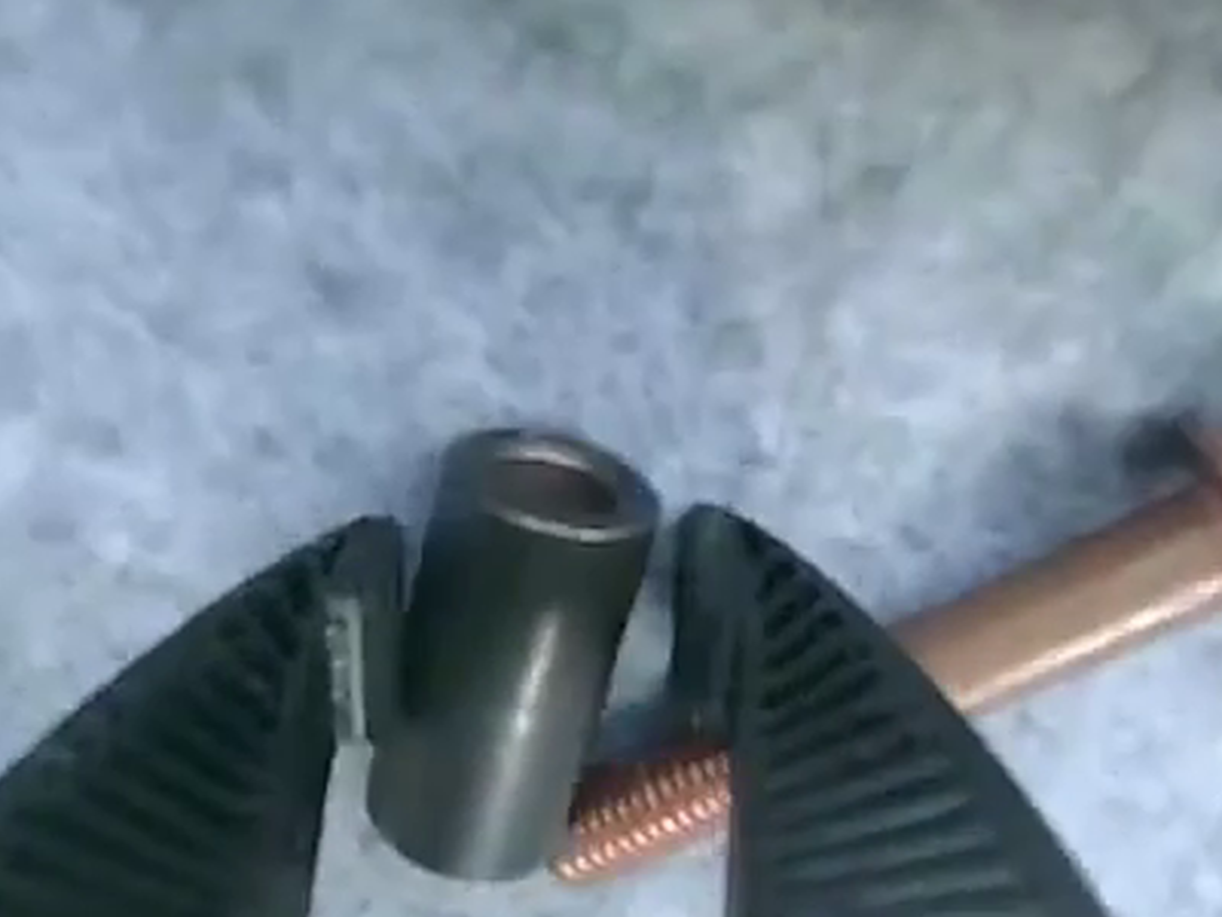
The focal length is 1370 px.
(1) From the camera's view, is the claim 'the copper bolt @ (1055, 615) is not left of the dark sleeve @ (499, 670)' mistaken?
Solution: No
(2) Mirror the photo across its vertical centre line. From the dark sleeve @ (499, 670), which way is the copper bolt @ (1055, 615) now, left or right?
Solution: Left
